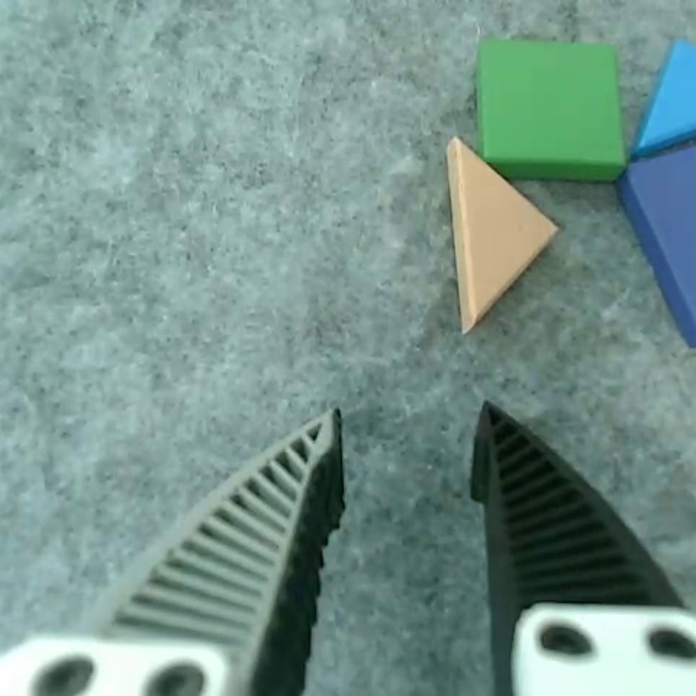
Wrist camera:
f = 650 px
If the wrist camera were rolled a full turn about its viewing axis before the shot, which side of the dark blue triangle @ (692, 196) would the green square appear on, right or left?
=> Left
If a caption for this image read 'the dark blue triangle @ (692, 196) is on the left, the green square is on the right', would the caption contain an error?
=> Yes
Turn the image upside down: which of the green square or the tan triangle @ (500, 231) would now appear lower?
=> The green square
Reading the photo row by row from the top, which of the green square or the tan triangle @ (500, 231) would you reach first?
=> The green square
